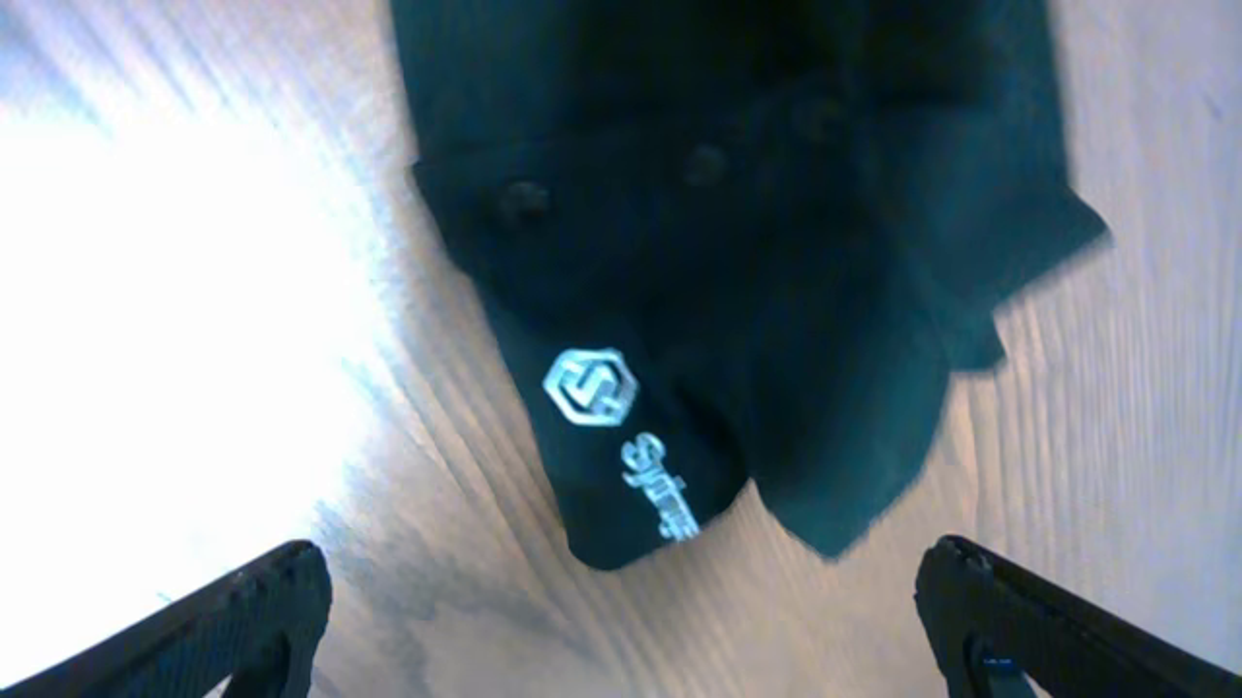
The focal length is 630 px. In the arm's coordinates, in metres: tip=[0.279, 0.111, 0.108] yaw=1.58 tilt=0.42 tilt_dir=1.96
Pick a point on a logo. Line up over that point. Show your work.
Logo: at (588, 384)
Where the gripper would land: (480, 350)
Error right in the picture: about 0.023 m
Error up in the picture: about 0.000 m
Picture right, in the arm's axes = (cos(yaw), sin(yaw)) = (cos(1.58), sin(1.58)) = (-0.009, 1.000)
Picture up, in the arm's axes = (-sin(yaw), cos(yaw)) = (-1.000, -0.009)
Move = error right * picture right + error up * picture up = 0.023 * (-0.009, 1.000) + 0.000 * (-1.000, -0.009) = (0.000, 0.023) m
Goal = tip + move = (0.279, 0.111) + (0.000, 0.023) = (0.279, 0.134) m
Length of the move = sqrt(0.000^2 + 0.023^2) = 0.023 m
Lined up before the move (within 0.02 m)? 0.023 >= 0.02, so no
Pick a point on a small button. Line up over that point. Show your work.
Small button: at (524, 196)
Where the gripper would land: (480, 350)
Error right in the picture: about 0.009 m
Error up in the picture: about 0.050 m
Picture right, in the arm's axes = (cos(yaw), sin(yaw)) = (cos(1.58), sin(1.58)) = (-0.009, 1.000)
Picture up, in the arm's axes = (-sin(yaw), cos(yaw)) = (-1.000, -0.009)
Move = error right * picture right + error up * picture up = 0.009 * (-0.009, 1.000) + 0.050 * (-1.000, -0.009) = (-0.050, 0.009) m
Goal = tip + move = (0.279, 0.111) + (-0.050, 0.009) = (0.229, 0.120) m
Length of the move = sqrt((-0.050)^2 + 0.009^2) = 0.051 m
Lined up before the move (within 0.02 m)? 0.051 >= 0.02, so no
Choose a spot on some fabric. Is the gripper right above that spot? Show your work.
Fabric: at (744, 245)
Where the gripper would land: (480, 350)
Error right in the picture: about 0.068 m
Error up in the picture: about 0.036 m
Picture right, in the arm's axes = (cos(yaw), sin(yaw)) = (cos(1.58), sin(1.58)) = (-0.009, 1.000)
Picture up, in the arm's axes = (-sin(yaw), cos(yaw)) = (-1.000, -0.009)
Move = error right * picture right + error up * picture up = 0.068 * (-0.009, 1.000) + 0.036 * (-1.000, -0.009) = (-0.037, 0.068) m
Goal = tip + move = (0.279, 0.111) + (-0.037, 0.068) = (0.242, 0.179) m
Length of the move = sqrt((-0.037)^2 + 0.068^2) = 0.077 m
Lined up (within 0.02 m)? 0.077 >= 0.02, so no
